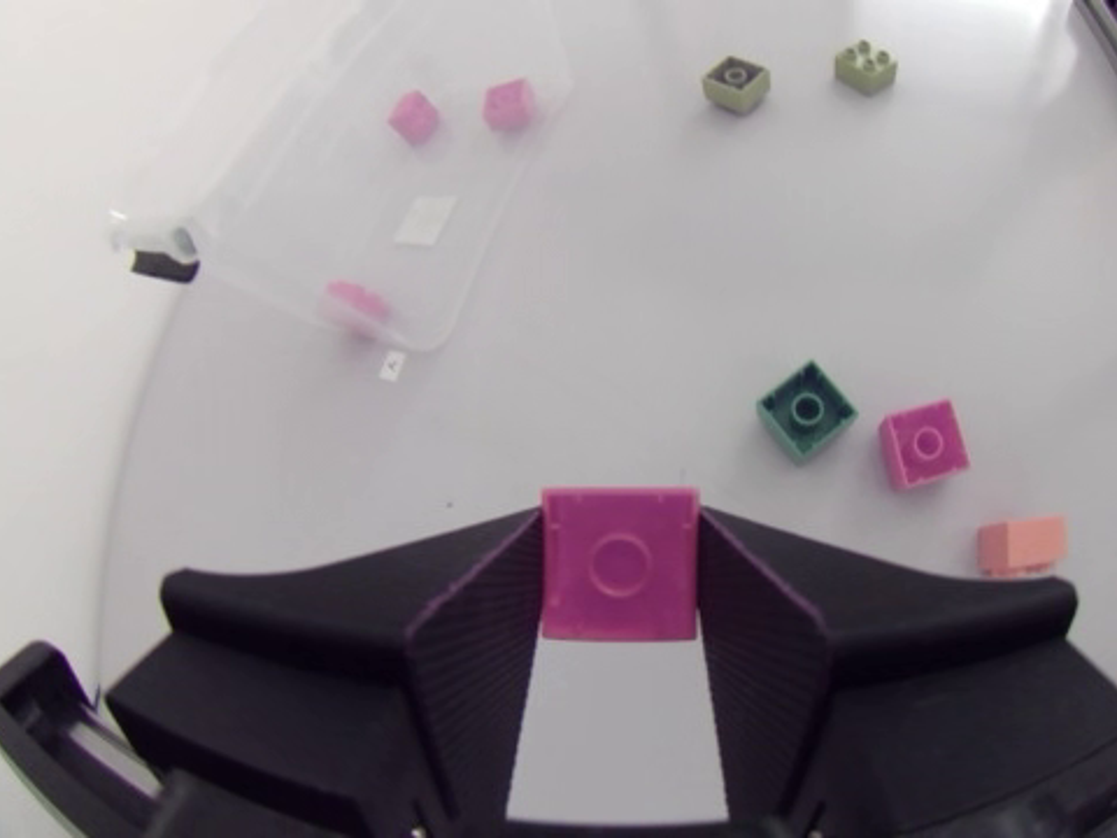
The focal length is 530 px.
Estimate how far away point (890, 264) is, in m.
0.241
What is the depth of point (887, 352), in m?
0.227
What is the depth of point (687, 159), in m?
0.296
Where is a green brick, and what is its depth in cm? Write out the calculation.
Position in the image: (808, 410)
Edges: (782, 384), (830, 442)
Size in pixels = sqrt((830 - 782)**2 + (442 - 384)**2) = 75 px
Physical size ~ 3.2 cm
Depth = focal length * physical size / size in pixels = 530 * 3.2 / 75 = 22.6 cm
